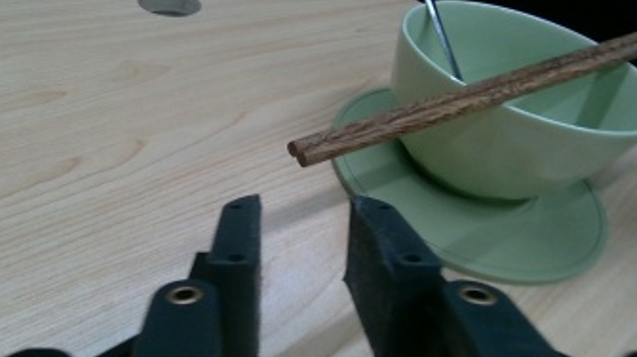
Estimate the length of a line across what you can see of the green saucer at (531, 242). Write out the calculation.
Physical size ~ 13.7 cm
Opposite edges: (348, 191), (601, 244)
Size in pixels = sqrt((601 - 348)**2 + (244 - 191)**2) = 258 px
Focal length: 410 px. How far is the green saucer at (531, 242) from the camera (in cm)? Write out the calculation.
Depth = focal length * physical size / size in pixels = 410 * 13.7 / 258 = 21.8 cm
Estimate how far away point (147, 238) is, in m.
0.178
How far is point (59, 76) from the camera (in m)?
0.246
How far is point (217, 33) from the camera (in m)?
0.312
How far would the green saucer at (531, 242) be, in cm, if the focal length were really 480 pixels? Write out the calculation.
Depth = focal length * physical size / size in pixels = 480 * 13.7 / 258 = 25.5 cm
